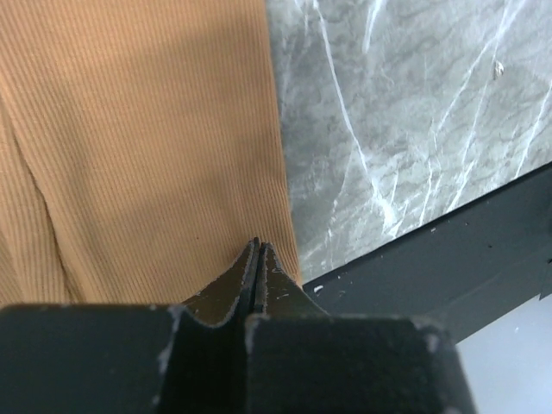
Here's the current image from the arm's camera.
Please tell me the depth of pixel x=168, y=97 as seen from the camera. It's 4.8 inches away.
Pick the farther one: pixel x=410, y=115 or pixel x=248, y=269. Pixel x=410, y=115, it's more distant.
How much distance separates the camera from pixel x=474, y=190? It's about 8.0 inches away.
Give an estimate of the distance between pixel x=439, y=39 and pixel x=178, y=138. It comes to 5.0 inches.
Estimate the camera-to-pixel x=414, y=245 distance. I'd say 7.9 inches.
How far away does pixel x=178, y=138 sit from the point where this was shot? It's 5.0 inches away.
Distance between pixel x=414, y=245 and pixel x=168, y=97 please Roughly 6.2 inches.
